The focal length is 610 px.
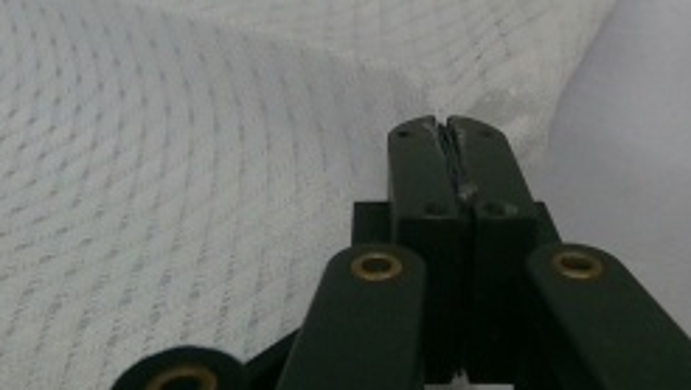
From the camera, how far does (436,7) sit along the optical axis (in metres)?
0.157

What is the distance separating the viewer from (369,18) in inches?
6.20

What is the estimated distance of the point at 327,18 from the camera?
159mm

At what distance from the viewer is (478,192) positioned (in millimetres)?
82

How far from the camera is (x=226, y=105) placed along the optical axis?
0.143 m

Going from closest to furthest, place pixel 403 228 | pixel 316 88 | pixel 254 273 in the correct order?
pixel 403 228 < pixel 254 273 < pixel 316 88

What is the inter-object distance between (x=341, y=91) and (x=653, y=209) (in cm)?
7.4

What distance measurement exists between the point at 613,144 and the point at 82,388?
4.66 inches

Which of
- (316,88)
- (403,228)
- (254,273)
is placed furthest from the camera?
(316,88)

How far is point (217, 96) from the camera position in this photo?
145 mm

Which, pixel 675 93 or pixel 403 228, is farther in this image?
pixel 675 93

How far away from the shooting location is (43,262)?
0.126 metres

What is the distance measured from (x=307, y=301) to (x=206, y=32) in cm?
7.8

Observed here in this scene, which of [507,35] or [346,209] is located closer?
[346,209]

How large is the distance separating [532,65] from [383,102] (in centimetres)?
3.6

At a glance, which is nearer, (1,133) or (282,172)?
(282,172)

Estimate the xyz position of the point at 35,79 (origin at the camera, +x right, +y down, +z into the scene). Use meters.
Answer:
(-0.079, -0.030, 0.162)

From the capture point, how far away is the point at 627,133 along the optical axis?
0.454ft

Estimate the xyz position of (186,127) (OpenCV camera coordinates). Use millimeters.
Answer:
(-36, -16, 142)

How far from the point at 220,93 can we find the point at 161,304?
52mm

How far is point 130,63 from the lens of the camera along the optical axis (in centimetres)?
15.7

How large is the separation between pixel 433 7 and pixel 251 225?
0.077m

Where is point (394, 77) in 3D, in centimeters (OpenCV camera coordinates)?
(1.1, -2.6, 13.2)
